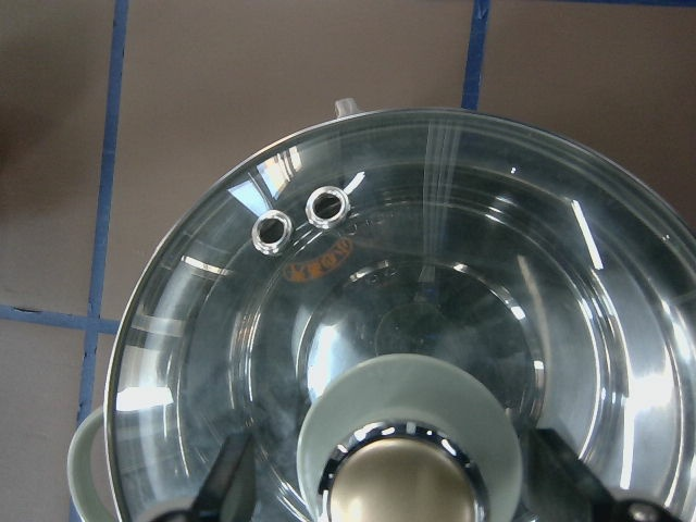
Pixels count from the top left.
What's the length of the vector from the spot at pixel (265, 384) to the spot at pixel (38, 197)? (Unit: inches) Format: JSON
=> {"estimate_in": 9.2}
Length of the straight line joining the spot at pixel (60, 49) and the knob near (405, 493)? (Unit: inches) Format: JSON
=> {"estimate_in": 14.9}
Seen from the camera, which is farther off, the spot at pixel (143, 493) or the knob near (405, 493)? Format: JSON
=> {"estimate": "spot at pixel (143, 493)"}
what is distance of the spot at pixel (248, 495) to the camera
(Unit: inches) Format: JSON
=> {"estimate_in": 5.3}
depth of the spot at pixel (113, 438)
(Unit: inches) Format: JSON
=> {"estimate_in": 7.8}
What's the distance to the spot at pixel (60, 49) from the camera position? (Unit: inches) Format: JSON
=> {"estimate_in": 13.9}
